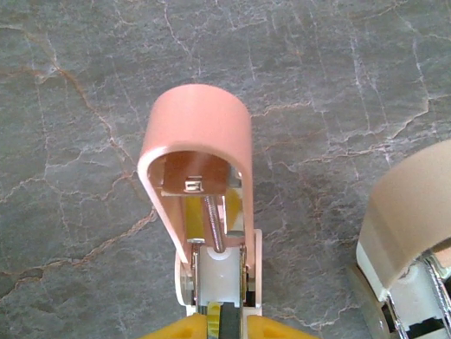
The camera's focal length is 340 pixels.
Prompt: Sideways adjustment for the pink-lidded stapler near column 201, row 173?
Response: With respect to the gripper tips, the lateral displacement of the pink-lidded stapler near column 201, row 173 is 0.2in left.

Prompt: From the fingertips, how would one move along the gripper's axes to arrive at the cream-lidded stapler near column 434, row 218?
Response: Seen from the gripper's frame, the fingertips reach the cream-lidded stapler near column 434, row 218 by moving 1.3in right, 1.8in up and 0.7in back.

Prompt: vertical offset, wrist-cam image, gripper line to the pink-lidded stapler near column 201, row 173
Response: The up/down offset of the pink-lidded stapler near column 201, row 173 from the tool axis, in the gripper frame, is 1.9in up.

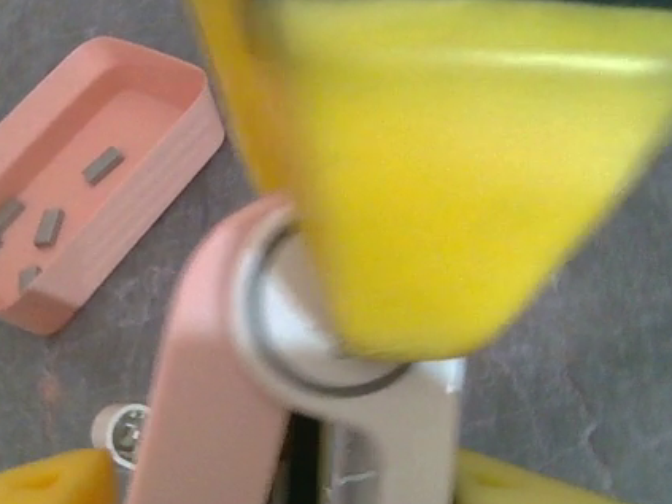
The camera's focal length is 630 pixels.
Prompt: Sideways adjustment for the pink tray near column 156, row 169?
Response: With respect to the gripper tips, the lateral displacement of the pink tray is 2.3in left.

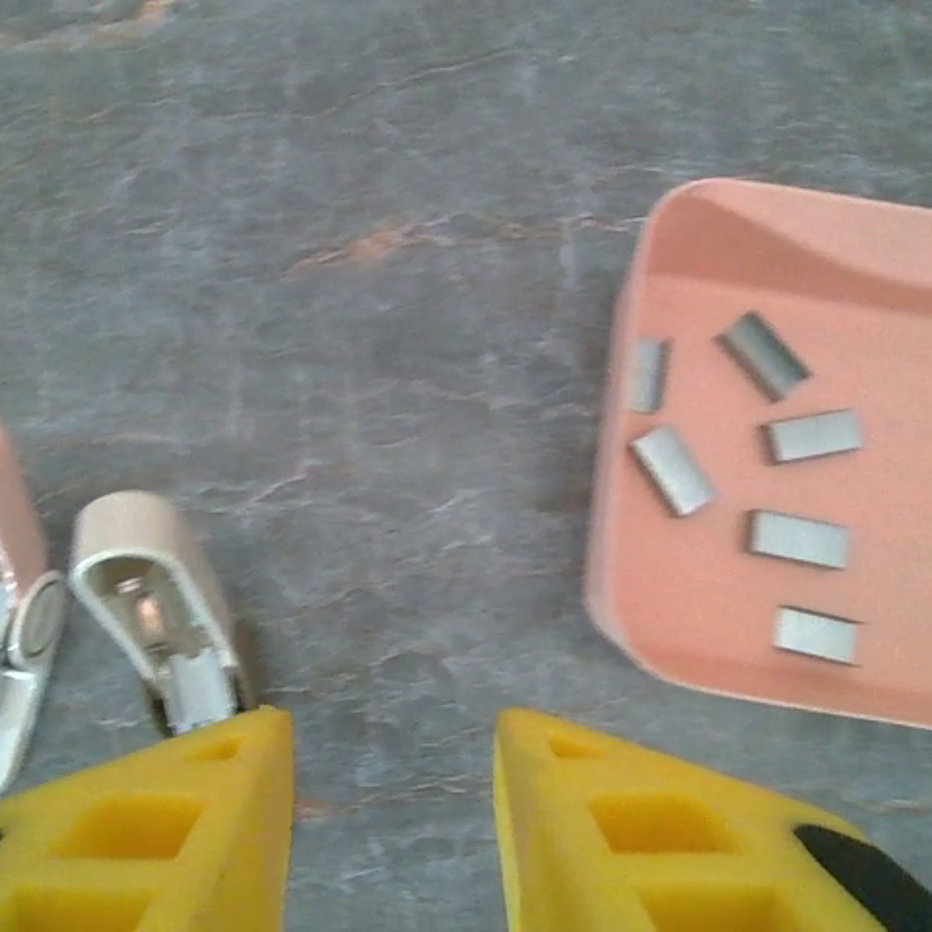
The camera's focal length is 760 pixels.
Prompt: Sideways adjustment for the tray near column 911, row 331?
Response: With respect to the gripper tips, the lateral displacement of the tray near column 911, row 331 is 6.4in right.

